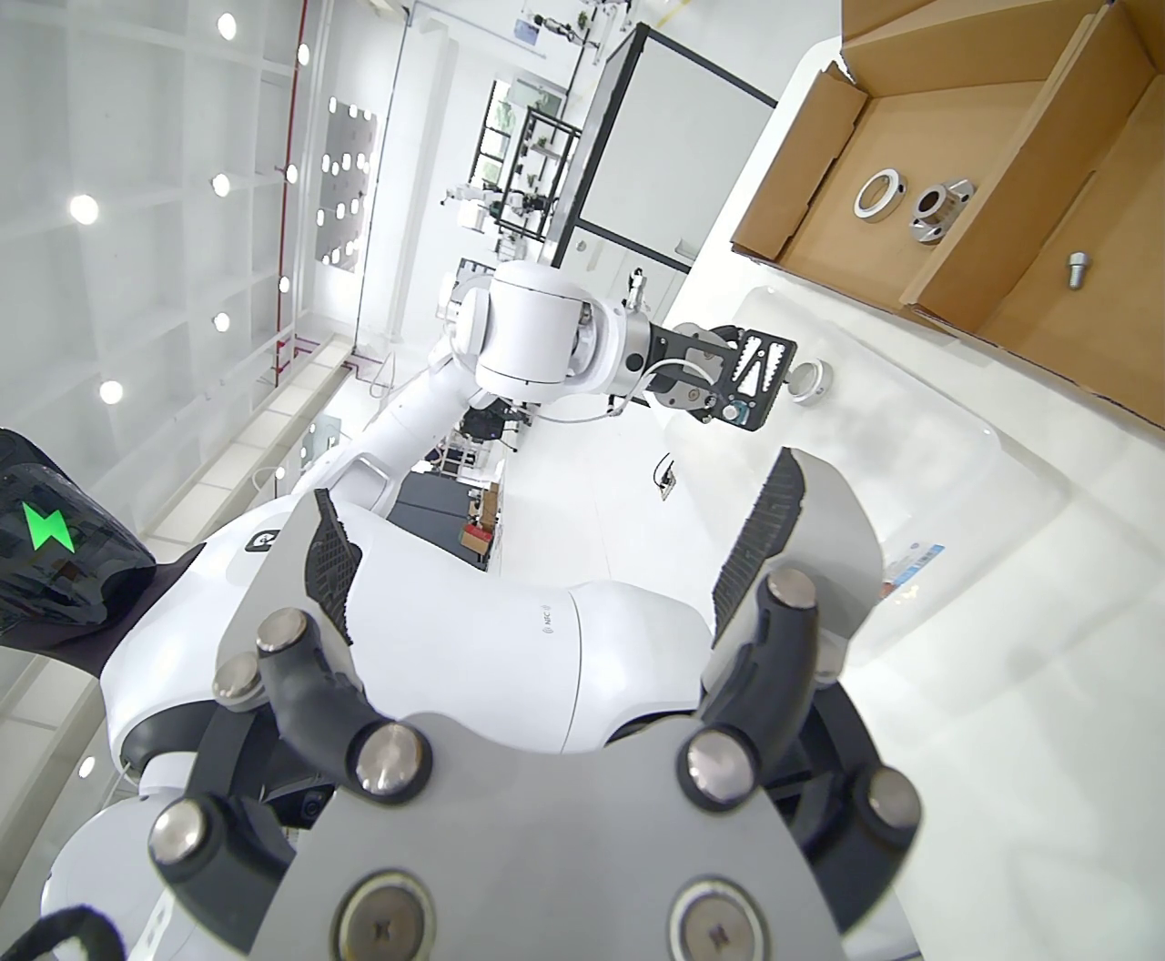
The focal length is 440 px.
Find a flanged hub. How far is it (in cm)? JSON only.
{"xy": [942, 210], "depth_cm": 33.6}
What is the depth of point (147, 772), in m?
0.321
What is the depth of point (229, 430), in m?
6.223
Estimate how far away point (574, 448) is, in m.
3.720
